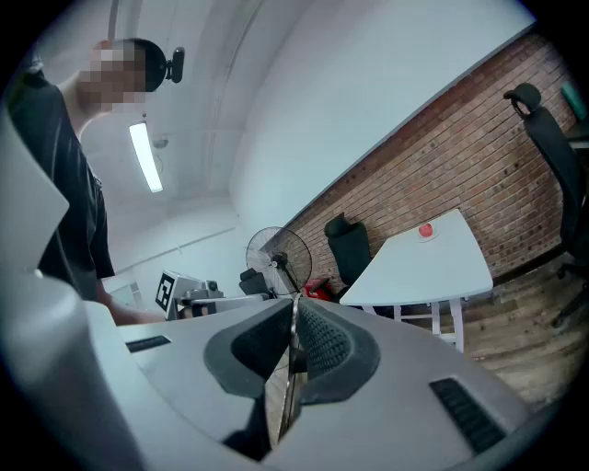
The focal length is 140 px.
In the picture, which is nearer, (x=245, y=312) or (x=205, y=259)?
(x=245, y=312)

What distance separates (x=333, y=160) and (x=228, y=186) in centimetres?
280.2

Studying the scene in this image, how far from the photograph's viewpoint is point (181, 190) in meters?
2.38

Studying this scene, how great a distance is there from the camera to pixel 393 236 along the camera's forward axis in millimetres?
1054

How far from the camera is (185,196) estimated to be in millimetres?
2567

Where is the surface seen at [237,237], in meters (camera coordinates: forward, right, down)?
(2.996, -1.270, 0.062)

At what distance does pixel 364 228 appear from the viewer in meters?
1.09

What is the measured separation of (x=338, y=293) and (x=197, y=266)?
254.4 centimetres

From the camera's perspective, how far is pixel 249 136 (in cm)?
183.3

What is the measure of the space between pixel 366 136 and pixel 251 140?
1.71m

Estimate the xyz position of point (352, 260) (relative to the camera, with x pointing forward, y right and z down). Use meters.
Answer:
(1.265, 0.549, 0.247)

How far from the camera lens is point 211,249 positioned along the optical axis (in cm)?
260.8

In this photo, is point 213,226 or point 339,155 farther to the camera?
point 213,226

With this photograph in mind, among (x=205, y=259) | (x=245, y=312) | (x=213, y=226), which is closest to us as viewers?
(x=245, y=312)

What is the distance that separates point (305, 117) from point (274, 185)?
0.92 meters

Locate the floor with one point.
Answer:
(538, 327)

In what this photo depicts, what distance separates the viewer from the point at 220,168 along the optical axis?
2.44m

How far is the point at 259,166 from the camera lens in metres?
1.91
